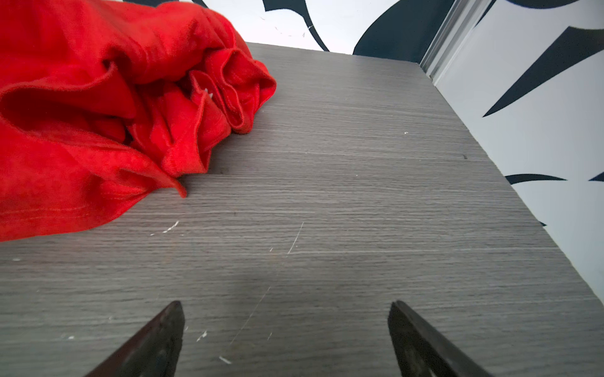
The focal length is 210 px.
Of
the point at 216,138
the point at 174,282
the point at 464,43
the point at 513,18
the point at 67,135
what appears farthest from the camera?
the point at 464,43

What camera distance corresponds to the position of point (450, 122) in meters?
0.28

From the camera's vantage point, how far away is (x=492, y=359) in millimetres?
133

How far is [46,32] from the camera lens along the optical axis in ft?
0.40

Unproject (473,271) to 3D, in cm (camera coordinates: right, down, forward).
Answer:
(14.5, 6.0, 16.6)

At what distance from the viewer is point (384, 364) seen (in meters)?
0.12

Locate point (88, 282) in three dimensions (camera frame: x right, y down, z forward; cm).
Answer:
(-12.3, 5.4, 13.0)

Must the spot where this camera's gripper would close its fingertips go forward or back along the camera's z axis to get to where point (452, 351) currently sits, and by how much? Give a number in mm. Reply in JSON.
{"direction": "back", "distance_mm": 26}

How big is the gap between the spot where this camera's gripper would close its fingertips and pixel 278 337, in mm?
45

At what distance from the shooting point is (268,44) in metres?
0.35

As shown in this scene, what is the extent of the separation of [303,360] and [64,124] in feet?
0.58

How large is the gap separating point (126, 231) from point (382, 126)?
27.5 cm

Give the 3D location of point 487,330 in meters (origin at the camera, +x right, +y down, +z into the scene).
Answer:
(0.134, 0.089, 0.142)

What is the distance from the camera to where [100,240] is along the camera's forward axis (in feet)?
0.48

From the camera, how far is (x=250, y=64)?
193mm

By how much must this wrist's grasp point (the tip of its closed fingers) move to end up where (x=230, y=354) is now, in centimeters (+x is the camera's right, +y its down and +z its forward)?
(-3.2, 3.6, 2.4)

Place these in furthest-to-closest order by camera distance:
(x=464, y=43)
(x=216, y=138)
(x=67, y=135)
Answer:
(x=464, y=43)
(x=216, y=138)
(x=67, y=135)

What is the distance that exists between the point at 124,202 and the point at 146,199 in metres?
0.01

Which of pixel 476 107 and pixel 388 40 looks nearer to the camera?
pixel 476 107

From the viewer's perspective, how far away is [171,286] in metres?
0.13

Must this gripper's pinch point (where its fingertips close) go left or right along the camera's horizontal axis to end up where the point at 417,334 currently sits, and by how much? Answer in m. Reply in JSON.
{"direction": "right", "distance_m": 0.050}

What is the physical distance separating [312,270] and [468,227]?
0.497ft

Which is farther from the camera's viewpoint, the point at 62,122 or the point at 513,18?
the point at 513,18

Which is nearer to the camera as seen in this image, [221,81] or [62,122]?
[62,122]

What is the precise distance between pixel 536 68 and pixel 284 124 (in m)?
0.33

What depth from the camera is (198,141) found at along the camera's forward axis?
14.8cm

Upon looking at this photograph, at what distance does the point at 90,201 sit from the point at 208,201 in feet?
0.24
